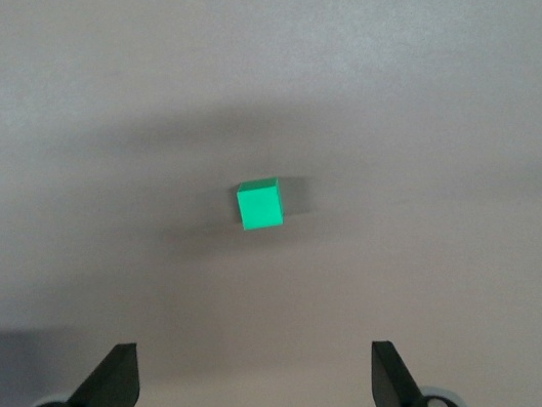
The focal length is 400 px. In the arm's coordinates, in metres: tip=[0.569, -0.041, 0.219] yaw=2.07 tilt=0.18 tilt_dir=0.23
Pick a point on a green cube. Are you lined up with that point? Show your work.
Green cube: pixel (260, 204)
Where the gripper would land: (277, 208)
Gap right in the image ≈ -0.015 m
Gap up in the image ≈ 0.005 m
Image right, in the arm's axes = (cos(yaw), sin(yaw)) = (cos(2.07), sin(2.07)) = (-0.479, 0.878)
Image up, in the arm's axes = (-sin(yaw), cos(yaw)) = (-0.878, -0.479)
Move = gap right * image right + gap up * image up = -0.015 * (-0.479, 0.878) + 0.005 * (-0.878, -0.479) = (0.003, -0.016) m
Goal = tip + move = (0.569, -0.041) + (0.003, -0.016) = (0.572, -0.057) m
Distance to move = sqrt(0.003^2 + (-0.016)^2) = 0.016 m
Lined up (within 0.02 m)? 0.016 < 0.02, so yes
